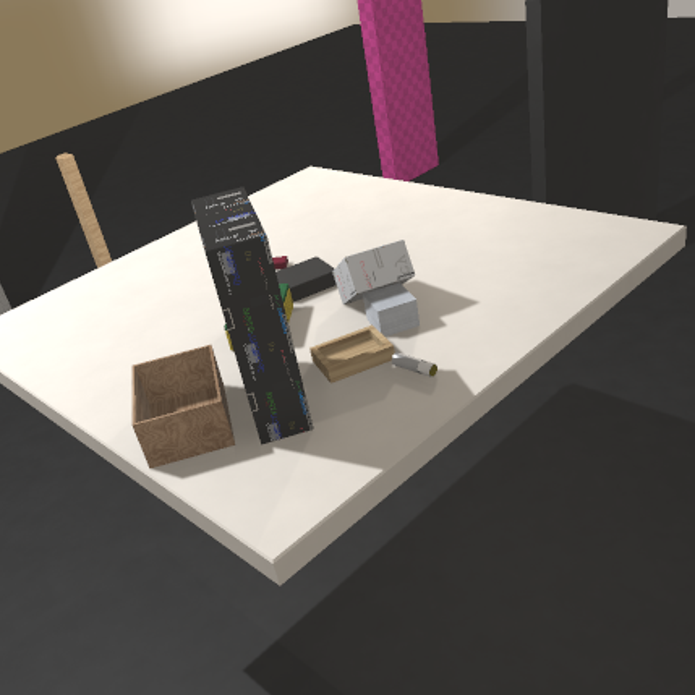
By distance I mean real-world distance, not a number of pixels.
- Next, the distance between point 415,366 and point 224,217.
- Around 9.7 inches
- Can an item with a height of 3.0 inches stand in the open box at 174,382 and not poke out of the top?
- No
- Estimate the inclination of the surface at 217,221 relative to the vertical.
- Around 90 deg
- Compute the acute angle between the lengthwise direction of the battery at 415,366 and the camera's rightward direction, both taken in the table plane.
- Around 42 deg
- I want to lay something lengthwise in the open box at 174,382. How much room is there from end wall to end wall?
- Around 4.3 inches
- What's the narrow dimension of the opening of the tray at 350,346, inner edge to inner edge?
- Around 1.6 inches
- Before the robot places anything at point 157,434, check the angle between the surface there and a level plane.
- Around 90 deg
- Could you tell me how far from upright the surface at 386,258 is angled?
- Around 33 deg
